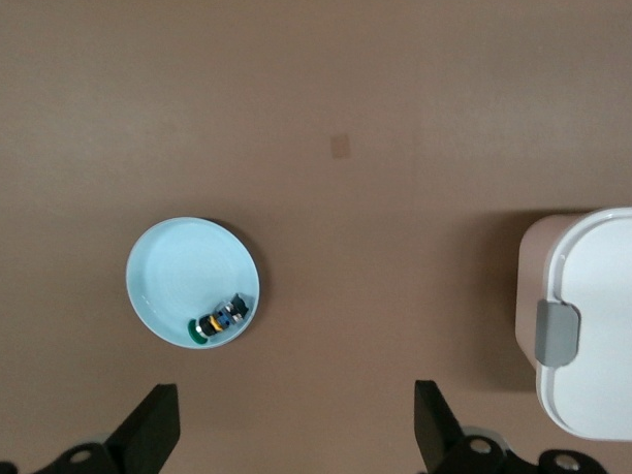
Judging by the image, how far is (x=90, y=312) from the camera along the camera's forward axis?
586 millimetres

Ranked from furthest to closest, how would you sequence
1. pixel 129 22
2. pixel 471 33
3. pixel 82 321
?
pixel 82 321
pixel 129 22
pixel 471 33

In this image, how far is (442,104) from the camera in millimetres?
491

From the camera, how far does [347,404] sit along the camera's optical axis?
57.4cm

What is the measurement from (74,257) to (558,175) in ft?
2.17

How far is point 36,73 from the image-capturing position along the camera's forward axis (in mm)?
531

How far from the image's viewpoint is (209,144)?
526 mm

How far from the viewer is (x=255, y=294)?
1.795 feet

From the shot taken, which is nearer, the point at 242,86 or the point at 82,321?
the point at 242,86

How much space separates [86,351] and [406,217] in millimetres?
506

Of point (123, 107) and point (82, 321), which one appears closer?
point (123, 107)

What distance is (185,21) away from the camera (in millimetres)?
502

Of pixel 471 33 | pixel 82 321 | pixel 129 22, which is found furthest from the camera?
pixel 82 321

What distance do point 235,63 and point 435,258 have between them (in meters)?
0.36

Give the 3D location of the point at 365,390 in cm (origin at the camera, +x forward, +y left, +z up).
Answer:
(56.8, -7.0, -22.0)

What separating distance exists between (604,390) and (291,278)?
0.37 metres

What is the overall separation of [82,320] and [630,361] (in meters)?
0.68

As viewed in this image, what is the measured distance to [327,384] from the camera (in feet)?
1.88

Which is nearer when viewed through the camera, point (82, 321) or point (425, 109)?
point (425, 109)

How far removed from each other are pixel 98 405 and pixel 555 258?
0.65 meters

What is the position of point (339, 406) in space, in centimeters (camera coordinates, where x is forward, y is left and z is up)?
(57.6, -3.4, -24.5)

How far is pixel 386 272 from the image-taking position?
535 millimetres

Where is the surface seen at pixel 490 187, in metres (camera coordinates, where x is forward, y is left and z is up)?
(0.502, -0.221, 0.063)
